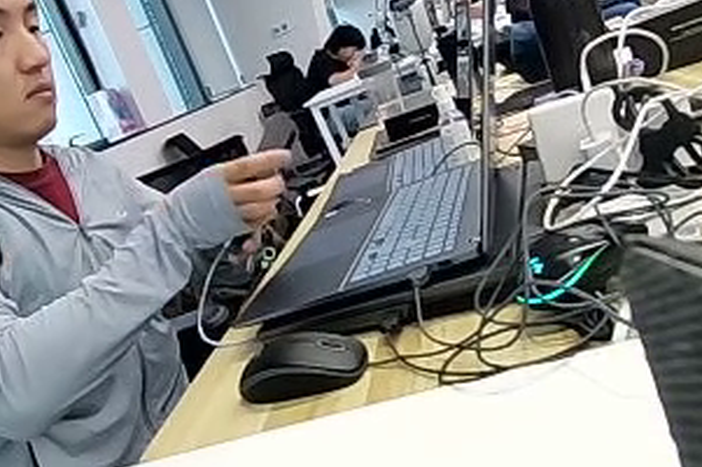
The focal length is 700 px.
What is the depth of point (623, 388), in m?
0.420
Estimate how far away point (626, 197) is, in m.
0.614
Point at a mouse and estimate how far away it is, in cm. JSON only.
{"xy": [299, 365], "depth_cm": 58.8}
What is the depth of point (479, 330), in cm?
56.2
